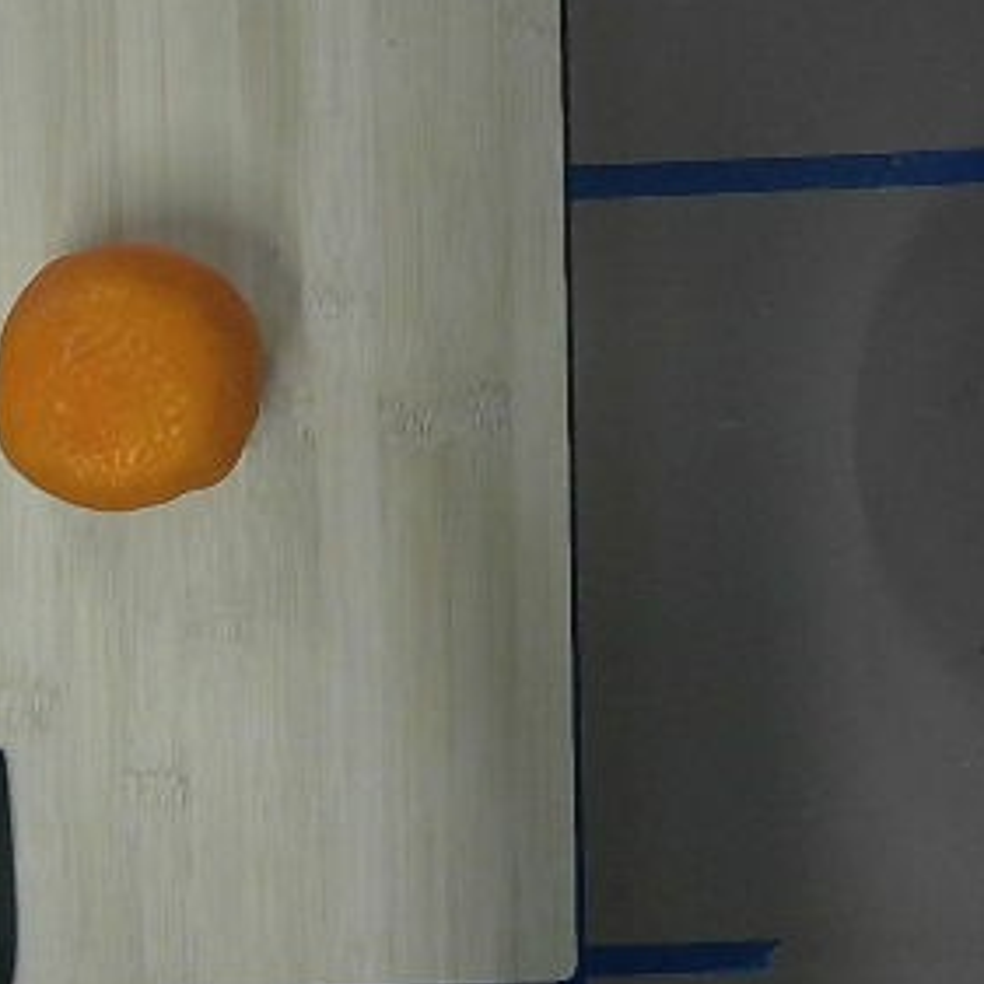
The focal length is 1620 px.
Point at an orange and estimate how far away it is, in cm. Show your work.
Position in the image: (127, 376)
Edges: (129, 246), (129, 509)
Span in the image = 509 − 246 = 263 px
True span ≈ 6.9 cm
Depth = focal length × true span / span in the image = 1620 × 6.9 / 263 = 42.5 cm
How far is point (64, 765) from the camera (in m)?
0.48
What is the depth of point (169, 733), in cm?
47.9
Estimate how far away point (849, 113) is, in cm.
47.2
